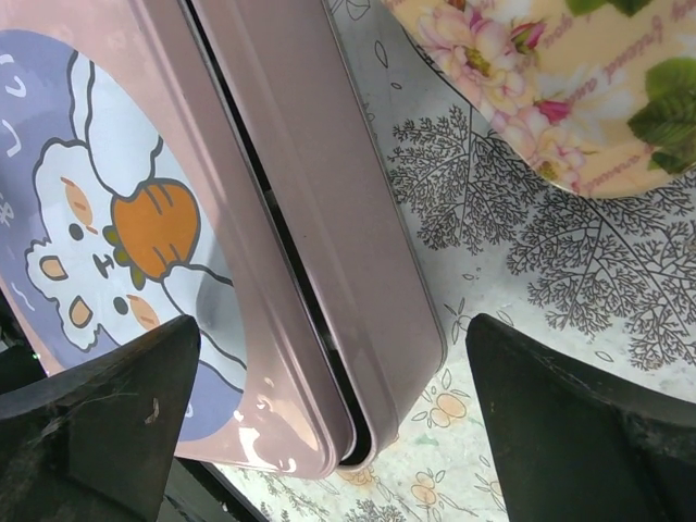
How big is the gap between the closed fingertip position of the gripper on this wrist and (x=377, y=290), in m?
0.018

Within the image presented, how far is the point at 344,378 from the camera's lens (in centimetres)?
13.7

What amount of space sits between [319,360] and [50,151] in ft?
0.388

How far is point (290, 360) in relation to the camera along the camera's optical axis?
0.433 ft

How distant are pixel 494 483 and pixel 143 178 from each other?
0.184m

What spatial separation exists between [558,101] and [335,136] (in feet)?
0.213

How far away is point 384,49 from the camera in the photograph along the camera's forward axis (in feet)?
0.507

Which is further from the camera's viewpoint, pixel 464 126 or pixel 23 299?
pixel 23 299

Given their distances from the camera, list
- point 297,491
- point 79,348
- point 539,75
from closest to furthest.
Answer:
point 539,75 → point 79,348 → point 297,491

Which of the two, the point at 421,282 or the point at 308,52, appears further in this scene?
the point at 421,282

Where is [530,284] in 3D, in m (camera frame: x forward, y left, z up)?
(0.160, -0.061, -0.008)

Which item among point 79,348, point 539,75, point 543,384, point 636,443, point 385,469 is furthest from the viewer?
point 385,469

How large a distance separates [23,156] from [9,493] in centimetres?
14.8

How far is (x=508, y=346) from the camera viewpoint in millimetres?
116

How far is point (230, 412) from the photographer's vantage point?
16.0 centimetres

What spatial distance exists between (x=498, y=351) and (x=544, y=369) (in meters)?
0.026

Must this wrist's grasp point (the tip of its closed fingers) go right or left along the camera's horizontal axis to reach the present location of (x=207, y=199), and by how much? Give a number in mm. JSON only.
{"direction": "left", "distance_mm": 33}

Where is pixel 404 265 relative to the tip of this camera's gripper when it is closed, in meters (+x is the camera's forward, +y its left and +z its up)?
(0.020, -0.025, 0.018)

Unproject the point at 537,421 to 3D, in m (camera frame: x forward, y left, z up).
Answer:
(0.099, -0.040, -0.034)

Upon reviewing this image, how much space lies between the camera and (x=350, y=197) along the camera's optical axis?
15.0cm

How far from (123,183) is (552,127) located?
0.418 ft

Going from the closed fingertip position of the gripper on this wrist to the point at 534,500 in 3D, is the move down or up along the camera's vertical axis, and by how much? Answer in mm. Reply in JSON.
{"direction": "down", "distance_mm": 32}

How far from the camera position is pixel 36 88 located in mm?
147

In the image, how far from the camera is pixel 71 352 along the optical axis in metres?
0.217

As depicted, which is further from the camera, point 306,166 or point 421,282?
point 421,282

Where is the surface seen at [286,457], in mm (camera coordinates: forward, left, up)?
(152, 20, -64)

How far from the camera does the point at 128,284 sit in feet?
0.546
